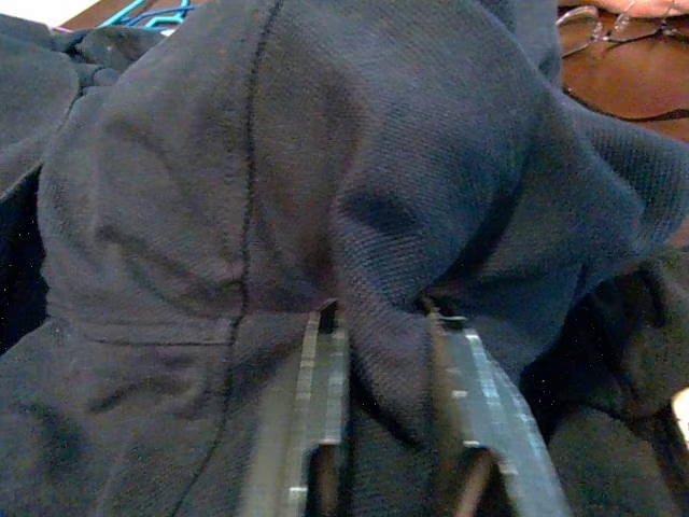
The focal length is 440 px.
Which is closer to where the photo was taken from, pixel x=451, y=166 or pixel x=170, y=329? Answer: Pixel x=451, y=166.
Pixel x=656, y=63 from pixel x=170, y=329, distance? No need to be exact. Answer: 41 cm.
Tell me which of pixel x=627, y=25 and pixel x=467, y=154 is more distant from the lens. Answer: Pixel x=627, y=25.
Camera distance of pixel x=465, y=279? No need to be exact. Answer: 9 cm.
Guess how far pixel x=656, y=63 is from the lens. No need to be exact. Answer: 35 cm.
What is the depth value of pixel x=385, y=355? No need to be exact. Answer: 8 cm.
